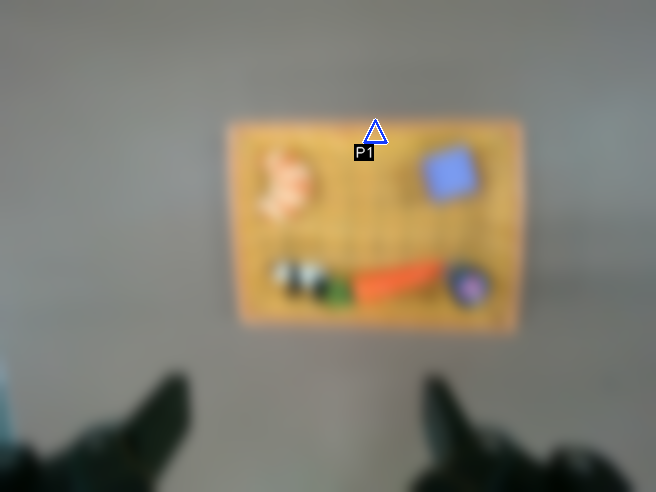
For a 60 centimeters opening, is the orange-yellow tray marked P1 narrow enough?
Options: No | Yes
Yes
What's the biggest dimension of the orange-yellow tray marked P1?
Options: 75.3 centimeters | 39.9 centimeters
39.9 centimeters
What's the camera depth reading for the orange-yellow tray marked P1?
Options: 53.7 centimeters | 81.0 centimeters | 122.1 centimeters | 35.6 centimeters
53.7 centimeters
